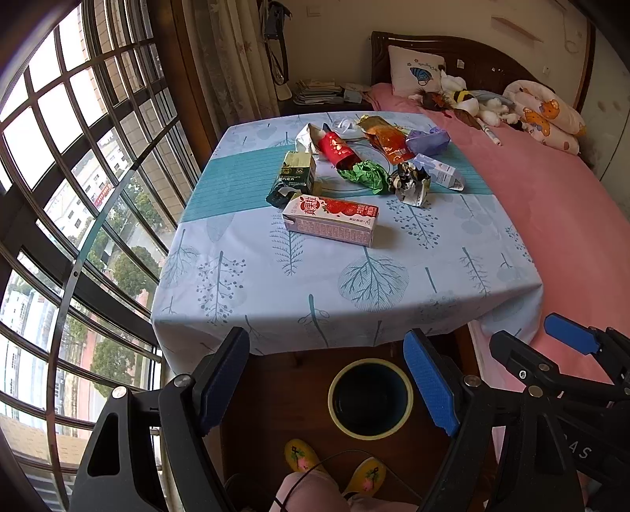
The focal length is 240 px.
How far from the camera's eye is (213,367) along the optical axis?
84 mm

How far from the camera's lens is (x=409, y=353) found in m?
0.112

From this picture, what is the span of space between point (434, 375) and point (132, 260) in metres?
0.750

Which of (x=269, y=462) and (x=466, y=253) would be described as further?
(x=269, y=462)

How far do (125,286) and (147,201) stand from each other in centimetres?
29.4

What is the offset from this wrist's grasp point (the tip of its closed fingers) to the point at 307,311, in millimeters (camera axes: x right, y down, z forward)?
(-22, 19, 182)

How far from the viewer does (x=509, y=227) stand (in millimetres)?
374

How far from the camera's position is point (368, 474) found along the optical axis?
61.8 cm

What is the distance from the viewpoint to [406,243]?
0.364 meters

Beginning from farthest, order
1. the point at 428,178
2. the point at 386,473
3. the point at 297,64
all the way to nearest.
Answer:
the point at 297,64 > the point at 386,473 > the point at 428,178

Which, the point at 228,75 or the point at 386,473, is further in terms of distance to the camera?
the point at 228,75

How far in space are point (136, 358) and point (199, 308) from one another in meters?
0.445

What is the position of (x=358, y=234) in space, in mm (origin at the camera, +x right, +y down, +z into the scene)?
(47, -51, 343)

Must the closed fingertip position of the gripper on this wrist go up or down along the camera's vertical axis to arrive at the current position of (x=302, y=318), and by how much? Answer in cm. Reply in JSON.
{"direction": "down", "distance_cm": 2.9}

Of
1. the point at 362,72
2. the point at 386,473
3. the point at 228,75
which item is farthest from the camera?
the point at 362,72

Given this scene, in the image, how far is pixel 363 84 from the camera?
4.327 feet

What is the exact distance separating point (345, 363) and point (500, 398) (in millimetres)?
903

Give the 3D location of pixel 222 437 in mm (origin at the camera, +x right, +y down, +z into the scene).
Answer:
(-398, 649, 713)

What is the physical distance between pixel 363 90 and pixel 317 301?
1.453 metres

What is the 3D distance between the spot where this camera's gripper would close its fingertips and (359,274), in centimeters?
21.5

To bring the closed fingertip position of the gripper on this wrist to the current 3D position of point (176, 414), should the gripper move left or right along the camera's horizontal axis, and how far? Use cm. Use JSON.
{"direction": "left", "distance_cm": 4.8}

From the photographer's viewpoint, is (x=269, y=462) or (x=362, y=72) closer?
(x=269, y=462)

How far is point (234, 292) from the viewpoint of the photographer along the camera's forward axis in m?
0.333

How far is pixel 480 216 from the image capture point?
0.391m

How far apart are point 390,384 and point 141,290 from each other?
0.856m

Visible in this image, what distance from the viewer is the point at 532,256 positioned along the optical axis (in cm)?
50.3

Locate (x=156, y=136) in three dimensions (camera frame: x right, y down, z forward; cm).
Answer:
(-59.6, -47.4, 60.0)
